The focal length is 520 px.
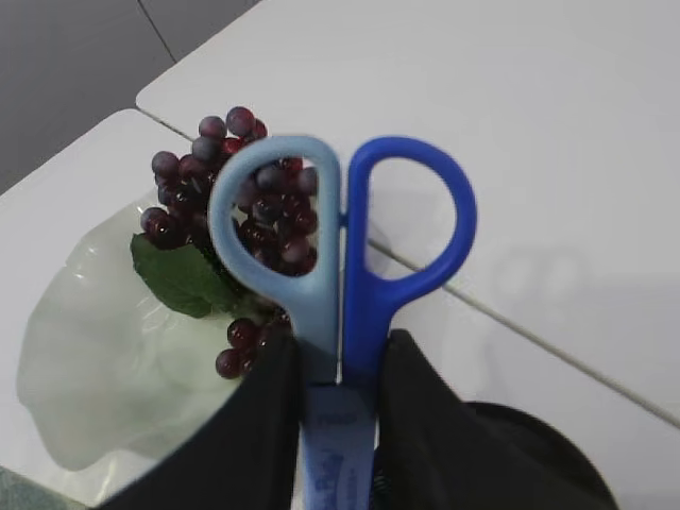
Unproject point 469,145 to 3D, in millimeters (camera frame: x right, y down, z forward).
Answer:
(99, -71, 407)

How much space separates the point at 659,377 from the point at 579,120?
7.95 inches

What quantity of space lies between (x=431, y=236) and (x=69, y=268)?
0.854ft

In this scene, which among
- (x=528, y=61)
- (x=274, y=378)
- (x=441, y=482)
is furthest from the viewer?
(x=528, y=61)

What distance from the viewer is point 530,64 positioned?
0.447 metres

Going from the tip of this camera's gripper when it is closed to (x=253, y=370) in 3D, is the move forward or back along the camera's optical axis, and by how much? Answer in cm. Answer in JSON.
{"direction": "back", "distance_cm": 2.3}

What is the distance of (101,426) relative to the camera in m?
0.321

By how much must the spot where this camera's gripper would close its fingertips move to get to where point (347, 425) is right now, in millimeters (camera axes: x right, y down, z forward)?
(2, 18, -2)

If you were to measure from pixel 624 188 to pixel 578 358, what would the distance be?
4.93 inches

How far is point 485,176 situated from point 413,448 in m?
0.326

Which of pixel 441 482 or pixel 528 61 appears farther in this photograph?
pixel 528 61

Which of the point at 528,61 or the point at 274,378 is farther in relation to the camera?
the point at 528,61

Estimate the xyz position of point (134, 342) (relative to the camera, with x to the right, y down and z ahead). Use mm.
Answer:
(-150, 77, 378)

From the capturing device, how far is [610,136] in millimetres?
369

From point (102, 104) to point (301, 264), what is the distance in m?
0.746

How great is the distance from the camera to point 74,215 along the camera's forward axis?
1.673ft

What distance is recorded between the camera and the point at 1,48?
784 mm

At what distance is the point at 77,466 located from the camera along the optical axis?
28.7cm

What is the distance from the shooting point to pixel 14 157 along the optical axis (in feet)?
2.825

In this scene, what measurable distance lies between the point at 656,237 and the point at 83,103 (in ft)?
2.894

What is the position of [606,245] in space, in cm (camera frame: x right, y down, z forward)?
(15.8, 0.6, 31.5)

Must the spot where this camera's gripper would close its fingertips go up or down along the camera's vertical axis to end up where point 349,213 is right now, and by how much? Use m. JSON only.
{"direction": "up", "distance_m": 0.030}

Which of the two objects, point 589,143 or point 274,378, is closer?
point 274,378

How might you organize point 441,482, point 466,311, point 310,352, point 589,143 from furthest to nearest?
point 589,143, point 466,311, point 310,352, point 441,482

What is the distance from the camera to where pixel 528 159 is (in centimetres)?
37.9

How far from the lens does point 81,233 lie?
1.602 ft

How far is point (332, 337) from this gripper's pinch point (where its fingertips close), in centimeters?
1.0
